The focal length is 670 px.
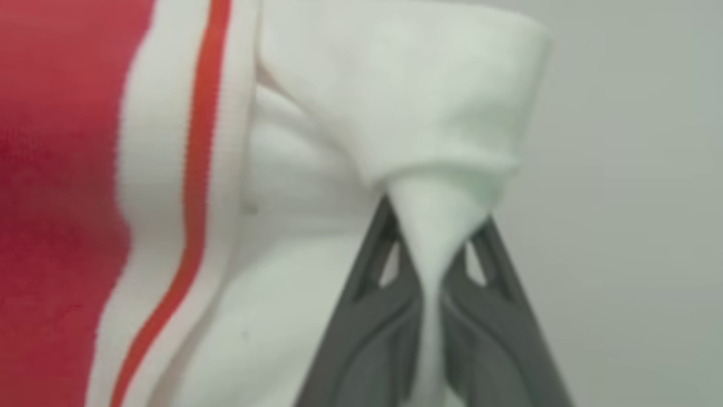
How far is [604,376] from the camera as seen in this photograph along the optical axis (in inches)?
15.06

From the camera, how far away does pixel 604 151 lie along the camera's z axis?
1.070 feet

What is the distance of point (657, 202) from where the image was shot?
0.33 meters

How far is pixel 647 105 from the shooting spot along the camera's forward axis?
316 mm

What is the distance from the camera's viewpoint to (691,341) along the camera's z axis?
368mm

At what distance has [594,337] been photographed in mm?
372

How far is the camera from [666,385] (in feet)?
1.25

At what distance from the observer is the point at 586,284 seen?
358mm
